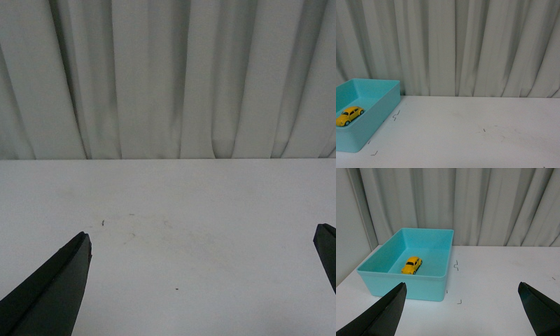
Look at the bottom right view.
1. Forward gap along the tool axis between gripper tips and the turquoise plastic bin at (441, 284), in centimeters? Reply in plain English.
The turquoise plastic bin at (441, 284) lies ahead of the gripper tips, along the gripper axis, by 19.5 cm.
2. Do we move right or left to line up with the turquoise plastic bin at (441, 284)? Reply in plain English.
For alignment with the turquoise plastic bin at (441, 284), the direction of travel is left.
